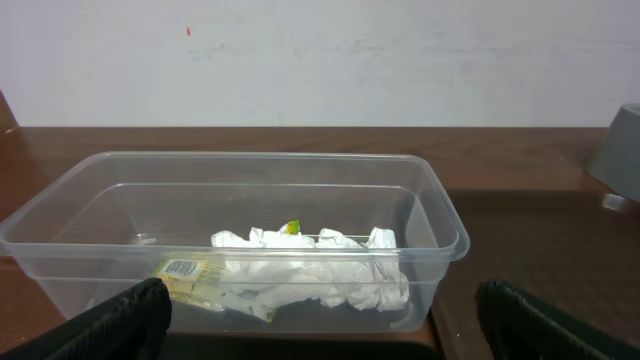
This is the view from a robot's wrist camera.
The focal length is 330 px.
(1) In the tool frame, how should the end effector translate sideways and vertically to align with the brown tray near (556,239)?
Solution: 25.7 centimeters to the right, 14.1 centimeters down
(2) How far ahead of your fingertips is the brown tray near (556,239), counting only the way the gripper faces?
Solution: 21.9 centimeters
